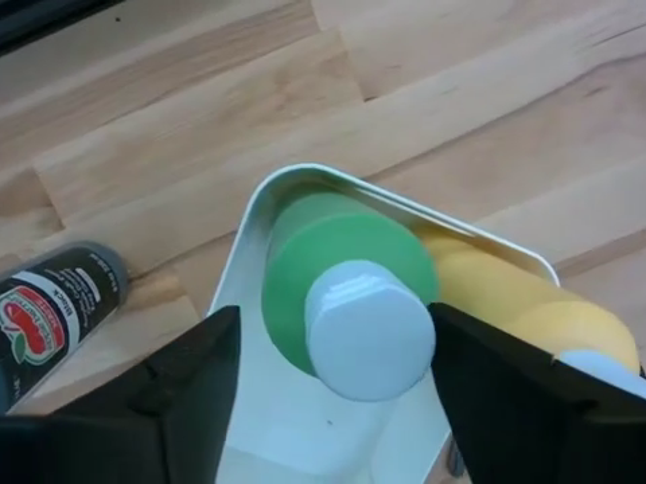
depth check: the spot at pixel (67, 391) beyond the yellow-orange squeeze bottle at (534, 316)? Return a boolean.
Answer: True
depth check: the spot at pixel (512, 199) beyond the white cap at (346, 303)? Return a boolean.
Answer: True
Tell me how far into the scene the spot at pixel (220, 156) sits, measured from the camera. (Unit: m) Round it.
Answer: The camera sees the spot at pixel (220, 156) at a depth of 0.25 m.
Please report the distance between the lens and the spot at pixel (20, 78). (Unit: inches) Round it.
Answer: The estimated depth of the spot at pixel (20, 78) from the camera is 9 in.
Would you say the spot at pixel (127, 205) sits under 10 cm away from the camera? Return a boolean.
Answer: False
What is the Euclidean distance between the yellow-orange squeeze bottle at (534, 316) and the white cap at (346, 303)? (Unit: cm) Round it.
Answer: A string stretched from the yellow-orange squeeze bottle at (534, 316) to the white cap at (346, 303) would measure 7 cm.
